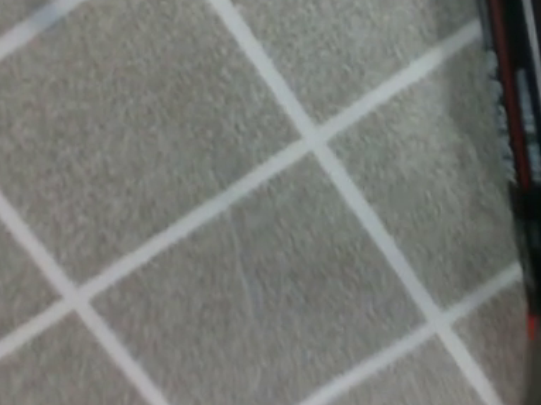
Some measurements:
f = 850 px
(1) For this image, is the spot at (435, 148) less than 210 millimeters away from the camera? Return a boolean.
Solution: true
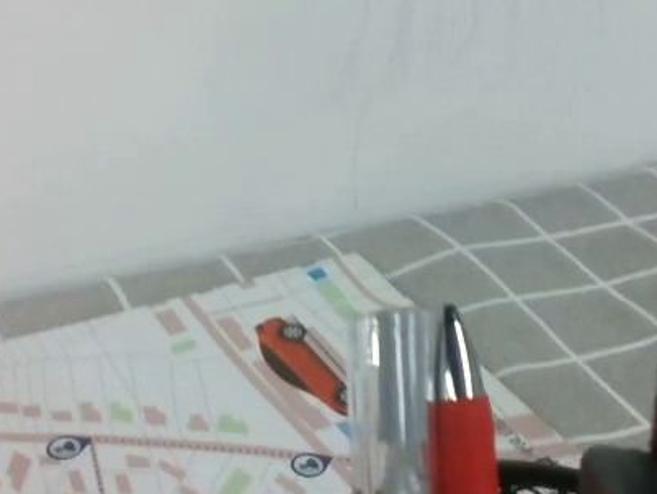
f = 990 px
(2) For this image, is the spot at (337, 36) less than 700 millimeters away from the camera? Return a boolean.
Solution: true
